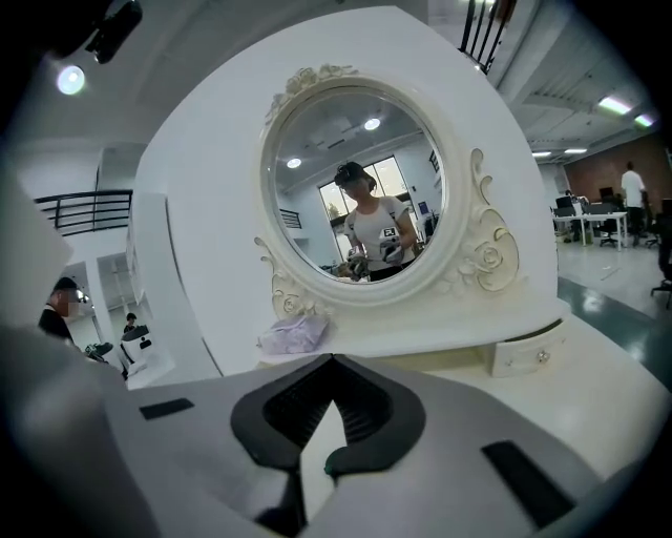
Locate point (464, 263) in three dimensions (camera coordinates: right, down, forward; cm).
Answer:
(27.3, -2.7, 28.2)

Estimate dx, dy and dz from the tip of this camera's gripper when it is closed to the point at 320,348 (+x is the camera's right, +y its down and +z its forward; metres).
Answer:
(-0.027, 0.112, 0.237)

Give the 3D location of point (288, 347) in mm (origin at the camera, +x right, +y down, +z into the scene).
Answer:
(-113, 169, 350)

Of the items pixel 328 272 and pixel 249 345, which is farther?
pixel 249 345

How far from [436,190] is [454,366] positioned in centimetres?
37.4

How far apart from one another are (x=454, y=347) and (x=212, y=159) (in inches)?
38.63

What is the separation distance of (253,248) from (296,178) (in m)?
0.253

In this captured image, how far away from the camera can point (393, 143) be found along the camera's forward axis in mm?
298

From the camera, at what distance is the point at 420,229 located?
0.321 metres

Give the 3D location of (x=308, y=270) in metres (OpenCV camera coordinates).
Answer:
(-0.072, -0.014, 0.409)

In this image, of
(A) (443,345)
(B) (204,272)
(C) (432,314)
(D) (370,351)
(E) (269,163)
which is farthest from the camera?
(B) (204,272)

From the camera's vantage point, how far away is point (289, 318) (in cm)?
40.8

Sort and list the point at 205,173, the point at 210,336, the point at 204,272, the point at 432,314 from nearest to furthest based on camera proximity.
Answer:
the point at 432,314
the point at 205,173
the point at 204,272
the point at 210,336

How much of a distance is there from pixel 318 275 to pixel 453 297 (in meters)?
0.326

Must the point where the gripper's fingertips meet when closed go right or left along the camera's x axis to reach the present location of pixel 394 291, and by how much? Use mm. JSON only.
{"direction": "right", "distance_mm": 137}

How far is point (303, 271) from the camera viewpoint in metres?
0.406

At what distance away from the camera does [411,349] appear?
24.9 centimetres

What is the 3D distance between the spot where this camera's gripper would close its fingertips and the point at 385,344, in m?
0.221

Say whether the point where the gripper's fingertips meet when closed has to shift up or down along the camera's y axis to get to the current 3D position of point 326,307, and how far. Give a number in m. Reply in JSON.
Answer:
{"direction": "down", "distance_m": 0.032}

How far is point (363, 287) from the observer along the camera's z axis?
0.371m

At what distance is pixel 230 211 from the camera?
48.7cm

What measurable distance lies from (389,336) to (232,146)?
30.97 inches

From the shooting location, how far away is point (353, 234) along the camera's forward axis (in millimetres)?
387

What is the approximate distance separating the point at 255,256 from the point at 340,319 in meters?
0.329

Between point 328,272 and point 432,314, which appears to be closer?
point 432,314

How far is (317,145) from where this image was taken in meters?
0.361
